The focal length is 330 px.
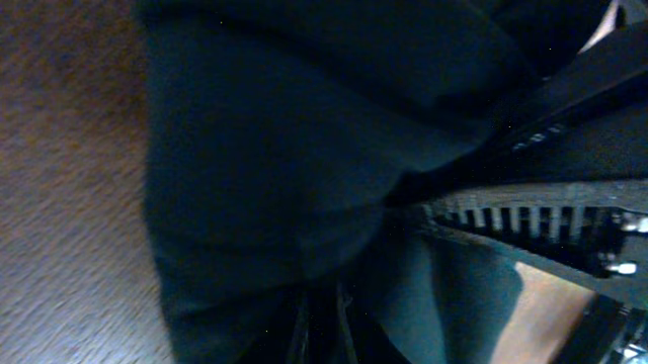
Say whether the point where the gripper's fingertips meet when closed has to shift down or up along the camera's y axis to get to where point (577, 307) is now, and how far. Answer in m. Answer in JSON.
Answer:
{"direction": "down", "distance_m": 0.095}

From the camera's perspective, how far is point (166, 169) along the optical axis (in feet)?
0.287

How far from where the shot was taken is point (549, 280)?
10.58 inches

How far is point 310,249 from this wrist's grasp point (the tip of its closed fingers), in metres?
0.015

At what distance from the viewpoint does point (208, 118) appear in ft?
0.278

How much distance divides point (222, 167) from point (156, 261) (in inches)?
1.41

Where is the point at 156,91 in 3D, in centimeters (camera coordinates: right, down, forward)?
(-4.2, -2.3, 8.2)

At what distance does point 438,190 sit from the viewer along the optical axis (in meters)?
0.100

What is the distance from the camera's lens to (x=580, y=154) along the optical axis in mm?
72

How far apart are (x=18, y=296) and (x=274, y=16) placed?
0.098m

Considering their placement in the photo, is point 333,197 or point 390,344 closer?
point 390,344

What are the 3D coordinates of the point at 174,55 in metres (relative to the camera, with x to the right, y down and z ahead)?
(-0.036, -0.031, 0.079)

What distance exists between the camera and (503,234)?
0.338ft

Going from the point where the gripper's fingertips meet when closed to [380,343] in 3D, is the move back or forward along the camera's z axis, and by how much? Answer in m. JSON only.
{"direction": "back", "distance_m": 0.034}

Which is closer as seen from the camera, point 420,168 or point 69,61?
point 69,61

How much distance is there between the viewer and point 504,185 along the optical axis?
8.2 centimetres

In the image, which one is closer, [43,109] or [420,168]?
[43,109]

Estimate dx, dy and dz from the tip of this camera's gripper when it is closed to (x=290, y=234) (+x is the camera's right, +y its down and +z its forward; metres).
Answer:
(-0.009, -0.019, 0.002)

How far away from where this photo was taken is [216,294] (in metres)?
0.097

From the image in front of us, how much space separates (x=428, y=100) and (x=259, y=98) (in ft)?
0.176

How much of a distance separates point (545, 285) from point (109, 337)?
301mm

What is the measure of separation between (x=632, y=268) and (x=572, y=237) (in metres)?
0.014

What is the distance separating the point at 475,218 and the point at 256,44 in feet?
0.272

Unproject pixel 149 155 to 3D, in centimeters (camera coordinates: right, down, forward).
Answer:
(-4.7, -0.7, 8.8)

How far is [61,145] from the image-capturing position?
80mm
